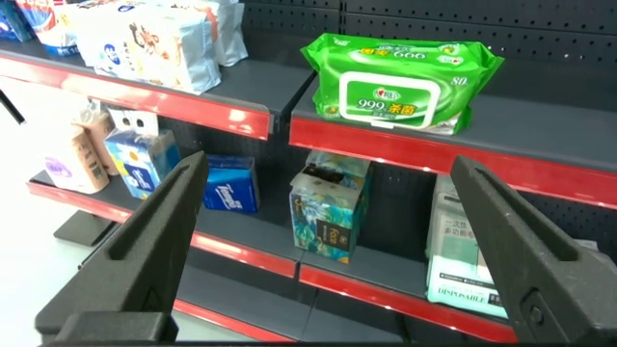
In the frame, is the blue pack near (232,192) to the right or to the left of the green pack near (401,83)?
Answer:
left
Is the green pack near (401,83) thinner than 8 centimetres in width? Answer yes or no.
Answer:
no
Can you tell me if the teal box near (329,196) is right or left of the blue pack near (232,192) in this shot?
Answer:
right
